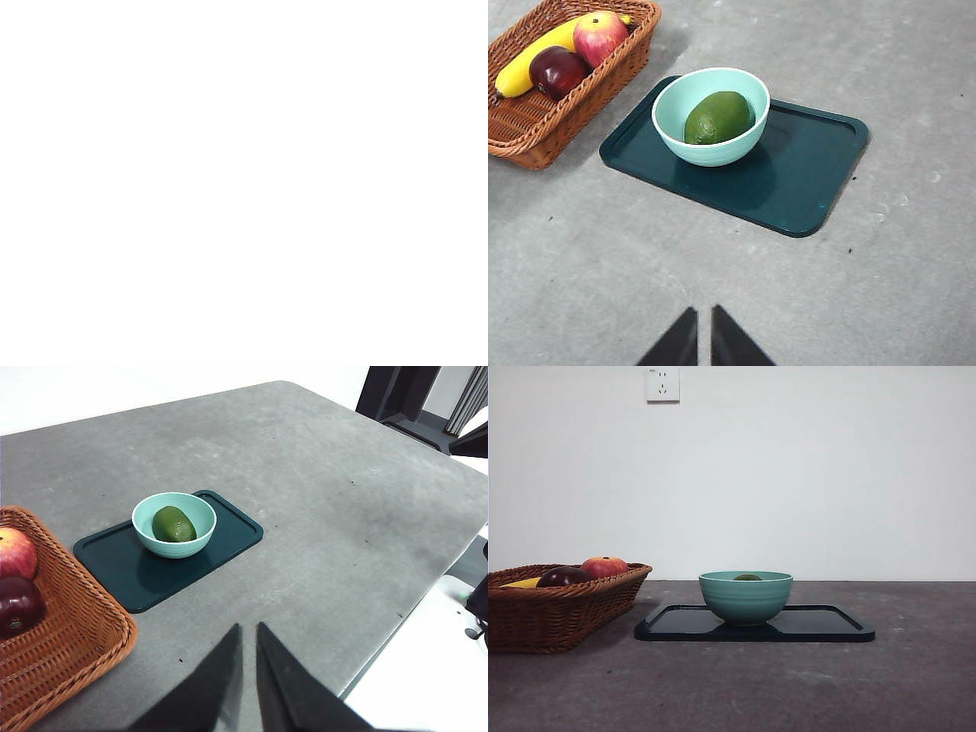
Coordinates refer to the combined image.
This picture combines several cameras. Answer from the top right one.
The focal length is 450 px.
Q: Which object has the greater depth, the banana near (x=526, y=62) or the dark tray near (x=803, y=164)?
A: The banana.
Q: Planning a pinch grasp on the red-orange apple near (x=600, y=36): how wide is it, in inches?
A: It measures about 2.7 inches.
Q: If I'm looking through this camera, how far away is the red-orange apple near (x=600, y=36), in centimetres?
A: Maybe 54.5 centimetres.
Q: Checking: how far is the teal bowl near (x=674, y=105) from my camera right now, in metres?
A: Looks like 0.467 metres.
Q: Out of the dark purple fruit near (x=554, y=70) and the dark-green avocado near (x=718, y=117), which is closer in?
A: Looks like the dark-green avocado.
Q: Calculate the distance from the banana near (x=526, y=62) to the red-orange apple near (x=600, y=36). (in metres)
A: Roughly 0.104 metres.
